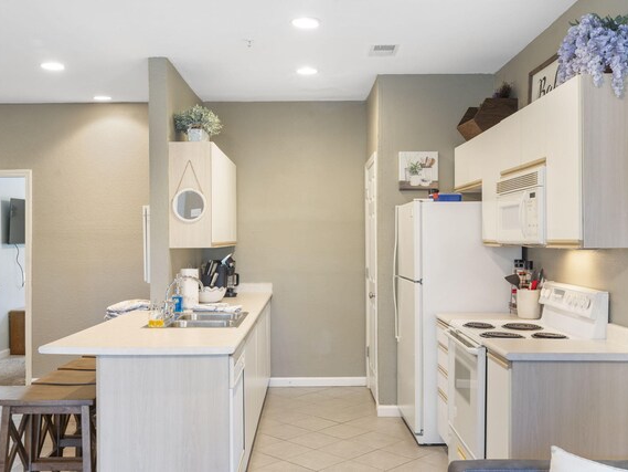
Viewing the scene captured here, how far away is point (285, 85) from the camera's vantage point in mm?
4650

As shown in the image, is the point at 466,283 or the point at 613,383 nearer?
the point at 613,383

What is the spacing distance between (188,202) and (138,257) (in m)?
1.58

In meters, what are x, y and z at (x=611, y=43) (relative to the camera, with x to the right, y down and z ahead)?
(1.28, -0.82, 2.37)

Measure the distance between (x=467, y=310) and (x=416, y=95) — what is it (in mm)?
1748

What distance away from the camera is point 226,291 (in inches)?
191

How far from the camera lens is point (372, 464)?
347 cm

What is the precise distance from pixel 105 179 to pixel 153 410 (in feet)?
10.2

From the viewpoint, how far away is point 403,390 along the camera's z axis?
412 centimetres

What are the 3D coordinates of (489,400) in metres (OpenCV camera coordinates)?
(0.84, 0.79, 2.65)

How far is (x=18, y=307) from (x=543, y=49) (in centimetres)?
648

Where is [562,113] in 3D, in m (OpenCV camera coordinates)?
(1.13, -0.56, 2.52)

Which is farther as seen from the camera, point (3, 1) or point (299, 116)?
point (299, 116)

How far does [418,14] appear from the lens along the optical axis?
316 centimetres

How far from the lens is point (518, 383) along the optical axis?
93.7 inches

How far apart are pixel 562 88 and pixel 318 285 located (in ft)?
10.3

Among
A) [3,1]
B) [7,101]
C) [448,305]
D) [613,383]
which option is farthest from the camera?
[7,101]

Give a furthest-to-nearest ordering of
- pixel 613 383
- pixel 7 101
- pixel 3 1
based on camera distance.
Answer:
pixel 7 101, pixel 3 1, pixel 613 383

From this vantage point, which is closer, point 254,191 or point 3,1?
point 3,1

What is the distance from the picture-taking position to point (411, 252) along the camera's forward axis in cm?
380

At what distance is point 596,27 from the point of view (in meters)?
2.45

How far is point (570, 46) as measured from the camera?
2.57 metres

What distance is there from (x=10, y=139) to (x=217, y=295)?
8.69ft
